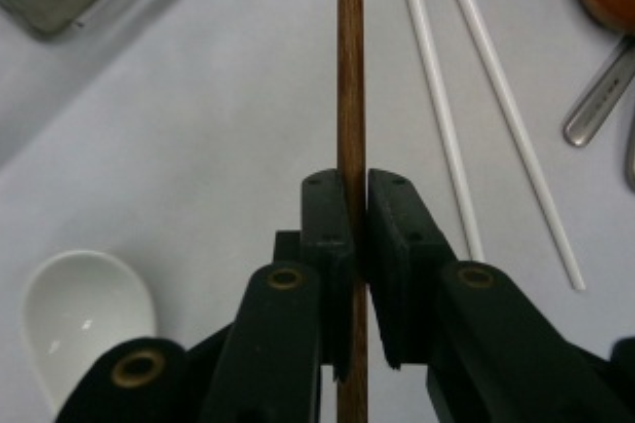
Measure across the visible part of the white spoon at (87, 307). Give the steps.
Real span ≈ 4.5 cm
Opposite edges: (31, 352), (132, 272)
Span in the image = √((132 - 31)² + (352 - 272)²) = 129 px
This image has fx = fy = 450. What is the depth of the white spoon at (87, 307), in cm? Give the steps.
Distance from the camera = focal length · real span / span in the image = 450 · 4.5 / 129 = 15.7 cm
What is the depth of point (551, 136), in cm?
19.6
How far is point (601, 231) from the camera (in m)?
0.190
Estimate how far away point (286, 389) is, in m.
0.048
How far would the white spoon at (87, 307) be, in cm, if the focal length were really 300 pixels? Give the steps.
Distance from the camera = focal length · real span / span in the image = 300 · 4.5 / 129 = 10.5 cm
